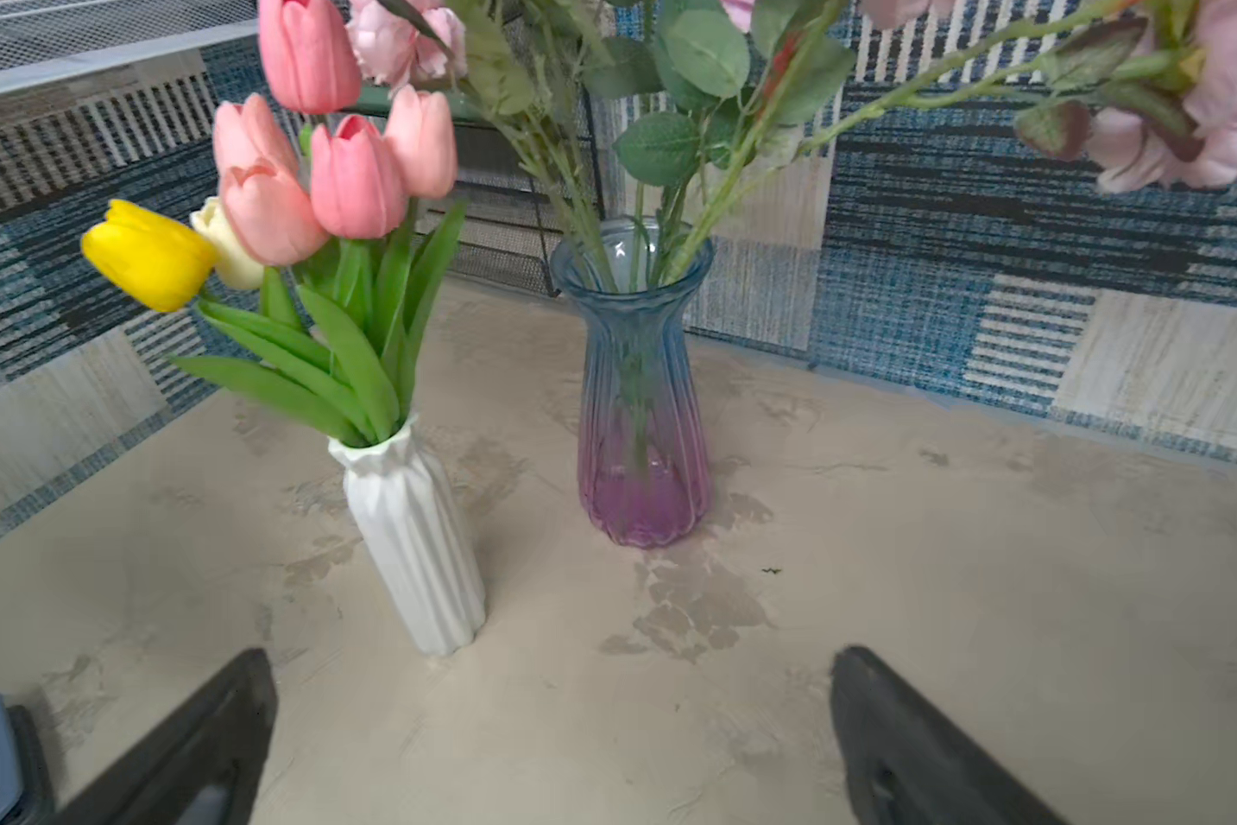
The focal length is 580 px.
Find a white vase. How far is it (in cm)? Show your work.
Pixel: (400, 495)
Edges: (371, 554), (462, 518)
Span in the image = sqrt((462 - 371)^2 + (554 - 518)^2) = 98 px
True span ≈ 5.8 cm
Depth = focal length * true span / span in the image = 580 * 5.8 / 98 = 34.3 cm
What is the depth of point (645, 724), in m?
0.366
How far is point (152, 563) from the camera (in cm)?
51.9
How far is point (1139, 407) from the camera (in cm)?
49.1
